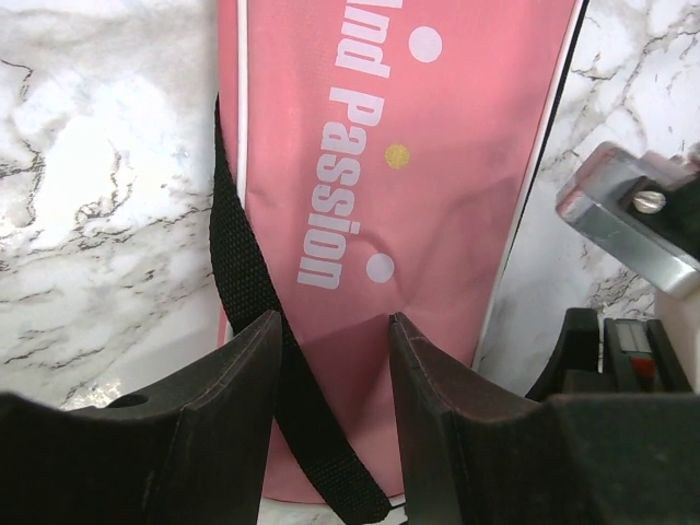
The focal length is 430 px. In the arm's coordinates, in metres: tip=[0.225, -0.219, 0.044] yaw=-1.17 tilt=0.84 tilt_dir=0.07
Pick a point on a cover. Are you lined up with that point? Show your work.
Cover: pixel (438, 164)
Where the gripper would land if lowered vertically: (332, 320)
Gap right in the picture ≈ 0.037 m
Gap up in the picture ≈ 0.054 m
Picture right, in the arm's axes = (cos(yaw), sin(yaw)) = (cos(-1.17), sin(-1.17)) = (0.390, -0.921)
Picture up, in the arm's axes = (-sin(yaw), cos(yaw)) = (0.921, 0.390)
Move = gap right · picture right + gap up · picture up = 0.037 · (0.390, -0.921) + 0.054 · (0.921, 0.390) = (0.064, -0.013) m
Goal = tip + move = (0.225, -0.219) + (0.064, -0.013) = (0.289, -0.232) m
Length of the move = √(0.064² + (-0.013)²) = 0.065 m
Lined up (within 0.02 m)? 0.065 ≥ 0.02, so no
